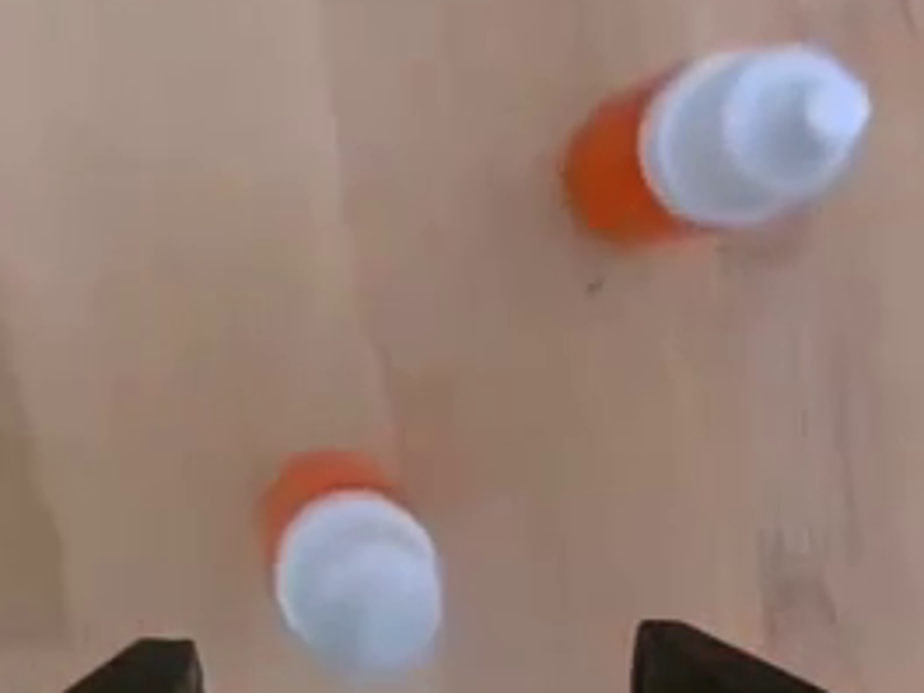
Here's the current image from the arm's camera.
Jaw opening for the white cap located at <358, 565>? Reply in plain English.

The real width of the white cap located at <358, 565> is roughly 0.016 metres.

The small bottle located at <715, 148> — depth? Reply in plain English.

Looking through the camera, the small bottle located at <715, 148> is about 0.109 metres away.

